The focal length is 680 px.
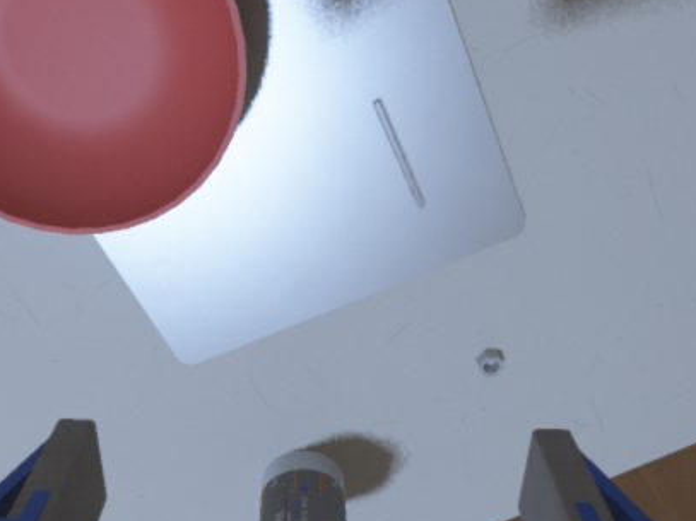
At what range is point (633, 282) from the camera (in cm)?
37.4

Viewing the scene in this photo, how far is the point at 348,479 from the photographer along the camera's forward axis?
16.93 inches

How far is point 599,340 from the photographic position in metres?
0.391

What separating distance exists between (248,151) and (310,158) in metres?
0.030

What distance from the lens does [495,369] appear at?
0.390 m

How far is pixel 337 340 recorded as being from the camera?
38.0 cm

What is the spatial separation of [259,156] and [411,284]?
0.107 metres

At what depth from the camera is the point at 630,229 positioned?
0.359m

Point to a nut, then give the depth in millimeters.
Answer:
(493, 368), 392 millimeters

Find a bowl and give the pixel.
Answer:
[48, 36]

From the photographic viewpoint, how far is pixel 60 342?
0.370 meters

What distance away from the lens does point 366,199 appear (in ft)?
1.111

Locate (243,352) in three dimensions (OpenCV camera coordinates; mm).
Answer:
(-58, 51, 380)

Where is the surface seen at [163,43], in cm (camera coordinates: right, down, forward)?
(-8.1, -9.5, 29.3)
